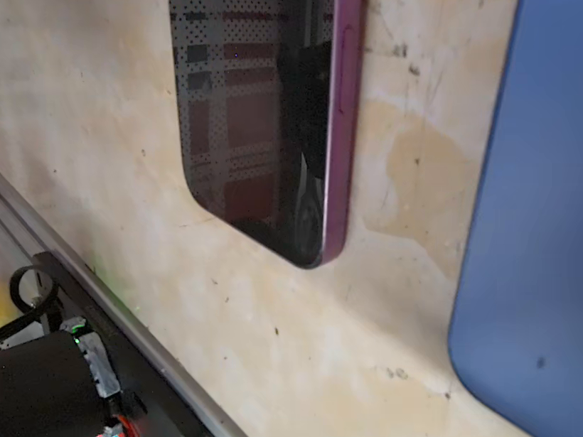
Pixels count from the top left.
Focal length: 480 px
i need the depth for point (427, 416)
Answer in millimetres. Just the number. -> 117
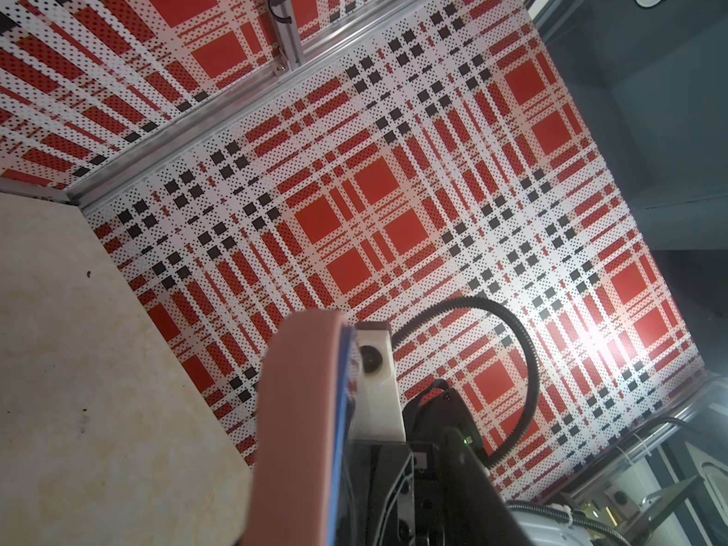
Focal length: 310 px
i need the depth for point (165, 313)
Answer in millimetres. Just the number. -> 633
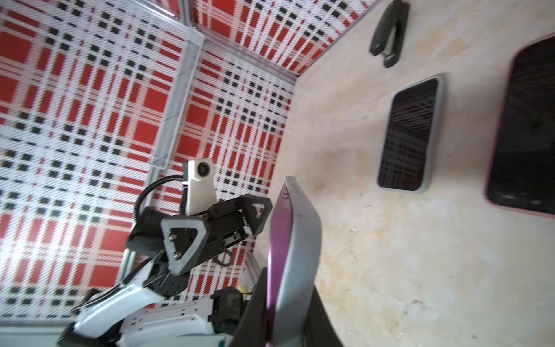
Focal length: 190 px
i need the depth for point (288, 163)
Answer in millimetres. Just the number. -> 679
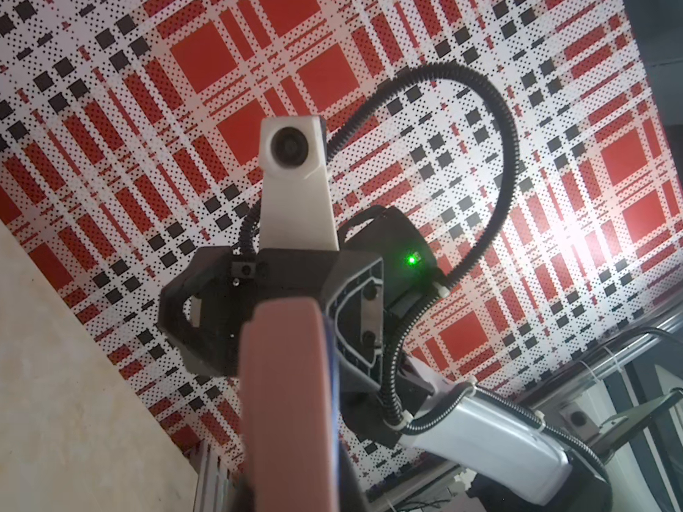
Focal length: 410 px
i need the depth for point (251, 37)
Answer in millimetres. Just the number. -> 558
